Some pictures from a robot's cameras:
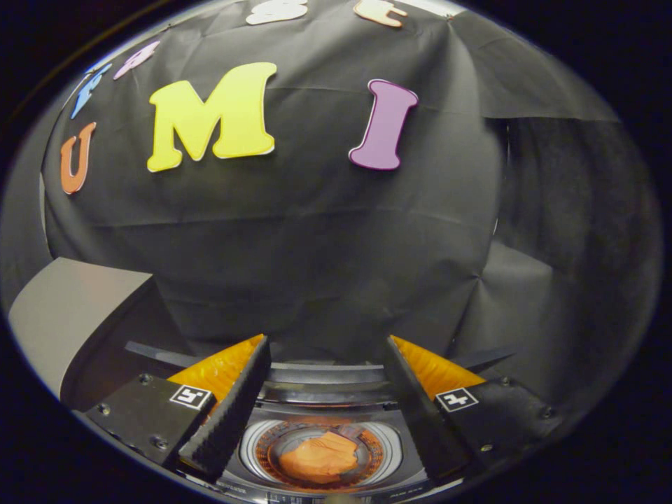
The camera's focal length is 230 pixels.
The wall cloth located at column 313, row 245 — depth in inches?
24.3
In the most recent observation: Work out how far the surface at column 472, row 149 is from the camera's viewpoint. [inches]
17.9
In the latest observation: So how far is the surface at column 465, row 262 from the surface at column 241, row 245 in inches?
24.4
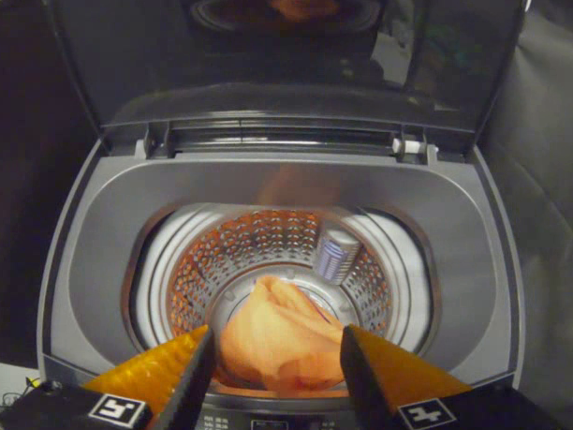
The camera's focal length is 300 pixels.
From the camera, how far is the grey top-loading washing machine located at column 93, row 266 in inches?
8.4
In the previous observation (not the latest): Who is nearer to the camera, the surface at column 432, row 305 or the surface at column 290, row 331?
surface at column 432, row 305
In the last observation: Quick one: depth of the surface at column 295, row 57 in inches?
7.5
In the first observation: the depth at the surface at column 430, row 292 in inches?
25.4
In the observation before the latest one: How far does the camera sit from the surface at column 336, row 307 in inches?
29.8
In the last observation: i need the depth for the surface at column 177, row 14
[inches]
6.1
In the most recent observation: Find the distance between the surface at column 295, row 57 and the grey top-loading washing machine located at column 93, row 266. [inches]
9.8
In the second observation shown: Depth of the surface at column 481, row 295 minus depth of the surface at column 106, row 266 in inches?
-1.3
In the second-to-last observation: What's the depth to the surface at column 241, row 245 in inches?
22.6
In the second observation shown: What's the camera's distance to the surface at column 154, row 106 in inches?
9.0
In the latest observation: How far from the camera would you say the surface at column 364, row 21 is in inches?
6.2
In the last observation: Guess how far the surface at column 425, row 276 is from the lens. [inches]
10.1
